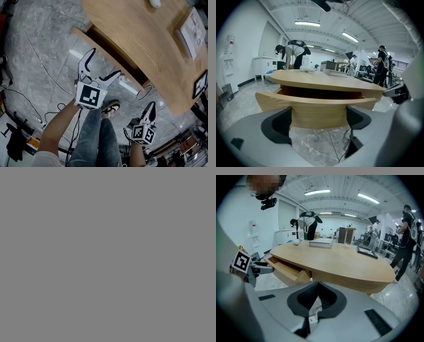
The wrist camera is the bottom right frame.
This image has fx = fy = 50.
Could you figure out which of the surface at [327, 257] and the drawer at [286, 270] is farther away? Reply in plain English.
Answer:
In this photo, of the surface at [327, 257] and the drawer at [286, 270], the more distant one is the drawer at [286, 270].
Tell me the distance from the viewpoint to the surface at [358, 275]. Use mm. Reply in plain English.
Answer:
The image puts the surface at [358, 275] at a depth of 122 millimeters.
Let me know the depth of the surface at [312, 259]. Use mm. Reply in plain English.
Answer:
Looking through the camera, the surface at [312, 259] is about 204 millimeters away.
Which is the more distant of the surface at [315, 273] and the surface at [346, 266]? Reply in plain English.
Answer:
Comparing the surface at [346, 266] and the surface at [315, 273], the more distant object is the surface at [315, 273].
Next: the surface at [285, 268] or the surface at [334, 269], which is closer to the camera? Reply in plain English.
Answer:
Depth-wise, of the surface at [285, 268] and the surface at [334, 269], the nearer is the surface at [334, 269].
how far is the surface at [312, 259] from the drawer at [286, 270] in real life
Use mm. Reply in plain English.
Answer:
The vector from the drawer at [286, 270] to the surface at [312, 259] has a length of 218 millimeters.
